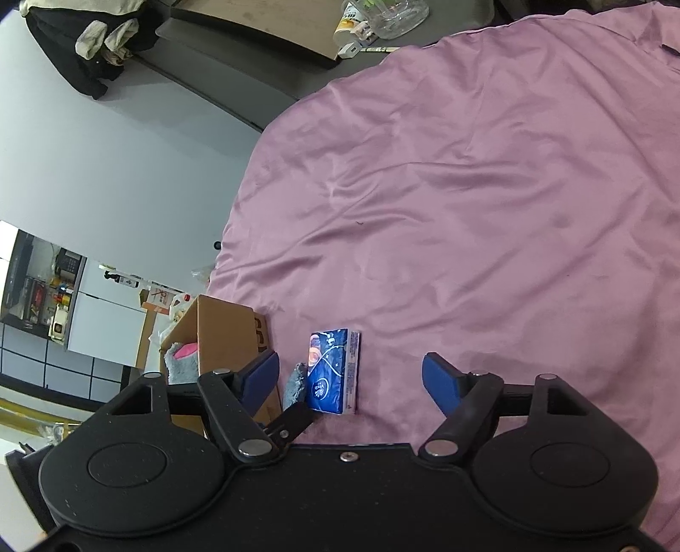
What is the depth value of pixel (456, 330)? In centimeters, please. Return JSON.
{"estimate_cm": 21}
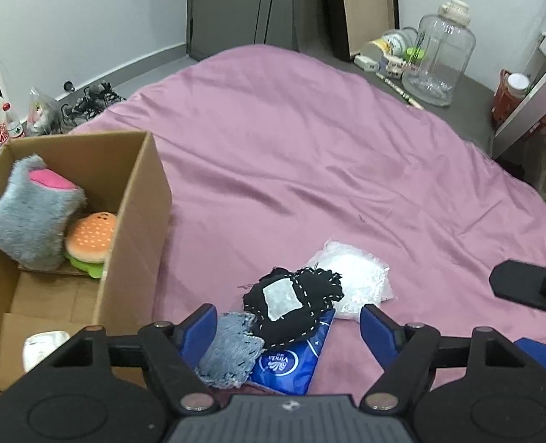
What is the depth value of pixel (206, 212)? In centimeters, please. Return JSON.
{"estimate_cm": 28}
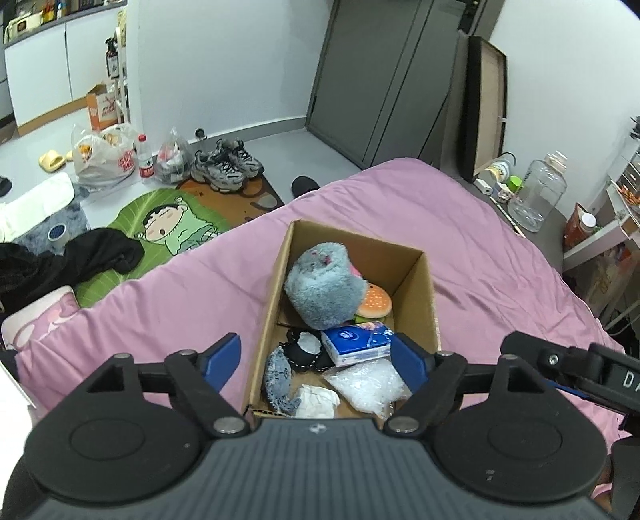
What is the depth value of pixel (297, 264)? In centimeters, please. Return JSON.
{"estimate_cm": 31}
